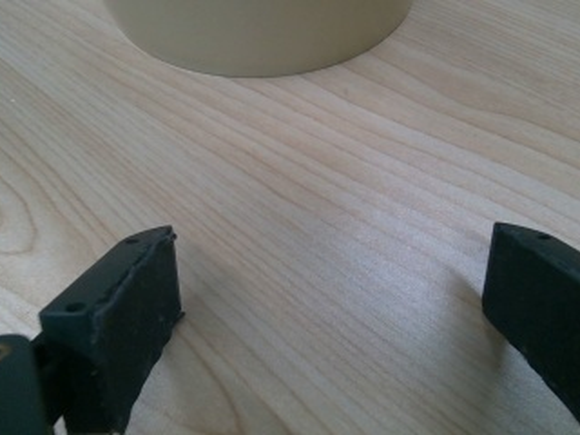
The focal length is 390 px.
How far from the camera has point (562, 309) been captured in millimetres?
67

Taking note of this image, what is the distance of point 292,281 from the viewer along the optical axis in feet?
0.344

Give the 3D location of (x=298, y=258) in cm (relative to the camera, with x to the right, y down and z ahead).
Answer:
(0.2, 1.1, 10.8)

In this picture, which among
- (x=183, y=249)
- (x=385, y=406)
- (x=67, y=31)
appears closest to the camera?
(x=385, y=406)

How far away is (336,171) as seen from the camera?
0.122 meters

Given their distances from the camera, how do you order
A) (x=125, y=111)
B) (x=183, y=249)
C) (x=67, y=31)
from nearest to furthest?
(x=183, y=249)
(x=125, y=111)
(x=67, y=31)

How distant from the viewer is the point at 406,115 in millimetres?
132

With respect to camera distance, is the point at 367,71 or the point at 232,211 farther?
the point at 367,71

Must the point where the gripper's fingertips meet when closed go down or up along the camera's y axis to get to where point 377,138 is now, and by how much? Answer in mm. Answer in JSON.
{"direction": "up", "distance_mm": 34}

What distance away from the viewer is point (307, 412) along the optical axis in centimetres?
9.0

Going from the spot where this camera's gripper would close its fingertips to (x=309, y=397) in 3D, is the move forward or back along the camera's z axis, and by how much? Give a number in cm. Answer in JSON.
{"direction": "back", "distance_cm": 2.1}

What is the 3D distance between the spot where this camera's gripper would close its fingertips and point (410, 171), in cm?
3.6

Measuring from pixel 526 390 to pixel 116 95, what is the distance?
151 mm

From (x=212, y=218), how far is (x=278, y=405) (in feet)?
0.174

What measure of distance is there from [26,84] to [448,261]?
0.508 ft

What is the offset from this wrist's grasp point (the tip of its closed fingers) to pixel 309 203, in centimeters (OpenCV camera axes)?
(-0.5, -1.3, 0.4)

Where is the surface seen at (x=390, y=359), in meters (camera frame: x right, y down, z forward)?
(0.024, 0.035, 0.095)

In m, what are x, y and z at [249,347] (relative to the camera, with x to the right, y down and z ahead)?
(-0.010, 0.032, 0.097)

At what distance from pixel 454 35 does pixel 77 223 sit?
0.150m

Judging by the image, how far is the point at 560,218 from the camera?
0.112 m

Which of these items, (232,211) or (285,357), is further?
(232,211)

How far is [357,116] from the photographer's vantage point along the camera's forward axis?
0.132 meters

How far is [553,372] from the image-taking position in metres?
0.069

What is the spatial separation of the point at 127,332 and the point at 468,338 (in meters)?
0.079

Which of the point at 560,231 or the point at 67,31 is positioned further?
the point at 67,31

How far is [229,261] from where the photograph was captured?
0.108 metres

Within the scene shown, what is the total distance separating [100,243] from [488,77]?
141 millimetres
